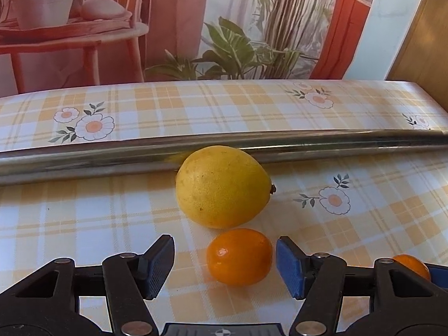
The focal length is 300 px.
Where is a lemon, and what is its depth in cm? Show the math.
Pixel: (223, 187)
Opposite edges: (189, 219), (251, 156)
Apparent span = √((251 − 189)² + (219 − 156)²) = 88 px
True span ≈ 5.6 cm
Depth = focal length × true span / apparent span = 300 × 5.6 / 88 = 19.1 cm
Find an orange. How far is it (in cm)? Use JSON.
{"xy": [239, 254], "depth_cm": 16.5}
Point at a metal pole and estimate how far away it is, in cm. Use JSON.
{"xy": [144, 155], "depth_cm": 21.1}
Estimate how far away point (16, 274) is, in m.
0.150
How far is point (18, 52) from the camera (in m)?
0.479
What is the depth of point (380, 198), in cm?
25.3
